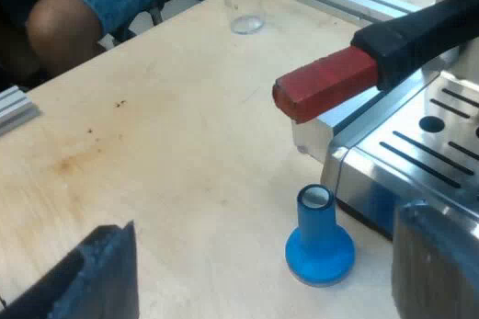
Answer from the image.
### How far is the tamper from me, looking through this camera in inches? Use a full sentence.
The estimated depth of the tamper from the camera is 15.4 in.

### Would you mind estimating how wide the tamper is in inches? Use a full sentence.
The span of the tamper from edge to edge is 1.7 in.

### Find which of the handle and the counter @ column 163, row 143 lies farther from the camera. Use a full sentence.
Depth comparison of the handle and the counter: the farther is the counter.

